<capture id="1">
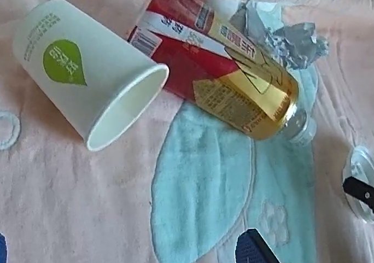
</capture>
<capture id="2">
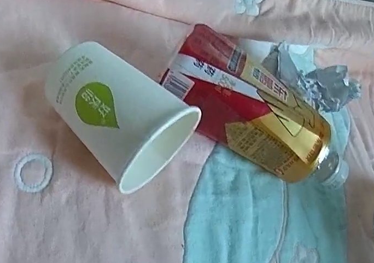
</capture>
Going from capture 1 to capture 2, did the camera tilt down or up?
up

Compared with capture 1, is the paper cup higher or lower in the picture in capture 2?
lower

